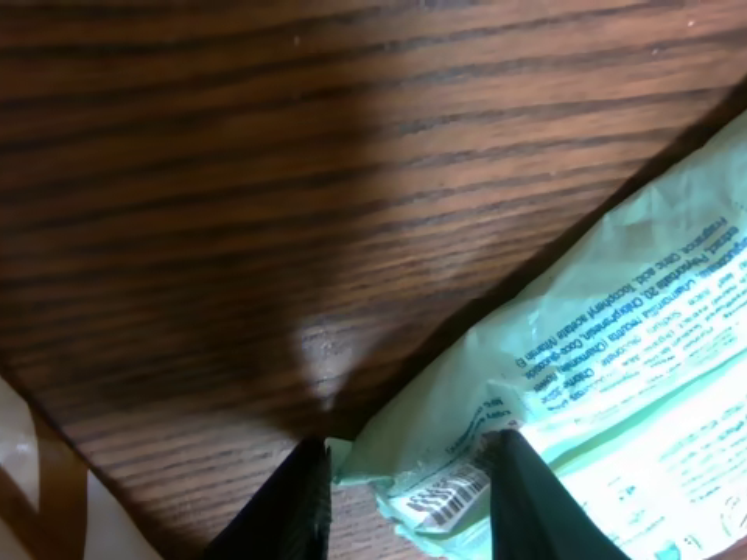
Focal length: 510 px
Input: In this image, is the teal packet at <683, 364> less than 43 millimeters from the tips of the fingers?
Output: no
